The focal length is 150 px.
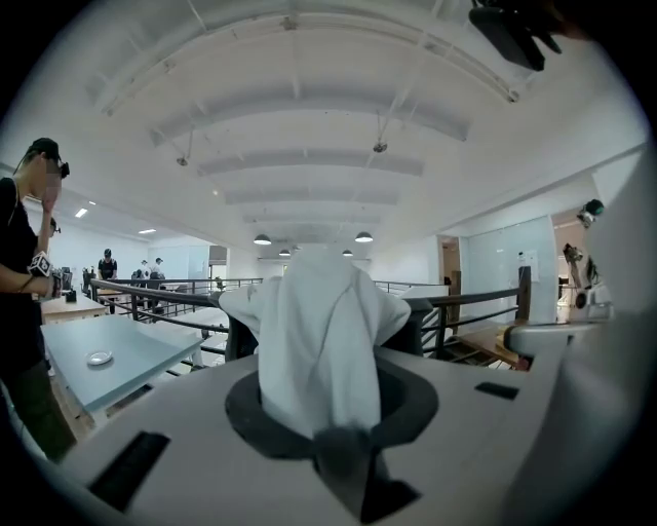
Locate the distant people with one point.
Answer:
(107, 265)

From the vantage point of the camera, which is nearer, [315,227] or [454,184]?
[454,184]

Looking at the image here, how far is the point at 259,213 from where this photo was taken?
17.218ft

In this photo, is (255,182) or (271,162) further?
(255,182)

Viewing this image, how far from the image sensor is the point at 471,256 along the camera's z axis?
359.0cm

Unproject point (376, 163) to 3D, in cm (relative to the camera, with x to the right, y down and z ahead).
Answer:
(109.3, -234.8, 309.9)

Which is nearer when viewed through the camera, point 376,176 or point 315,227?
point 376,176

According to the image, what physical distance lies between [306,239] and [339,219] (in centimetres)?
243.5

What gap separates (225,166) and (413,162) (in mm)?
4423

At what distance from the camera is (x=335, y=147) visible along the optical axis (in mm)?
2713

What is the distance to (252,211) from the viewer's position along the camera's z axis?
5.097 meters

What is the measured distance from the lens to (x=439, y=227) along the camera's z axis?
2974mm

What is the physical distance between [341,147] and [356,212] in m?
2.801

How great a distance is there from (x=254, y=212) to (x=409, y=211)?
17.019ft

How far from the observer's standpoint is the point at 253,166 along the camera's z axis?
3.044 m

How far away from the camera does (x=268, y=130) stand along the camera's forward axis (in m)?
2.240

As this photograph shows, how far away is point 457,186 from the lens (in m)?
2.297

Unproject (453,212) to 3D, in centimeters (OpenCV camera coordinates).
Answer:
(251.2, -108.7, 253.8)
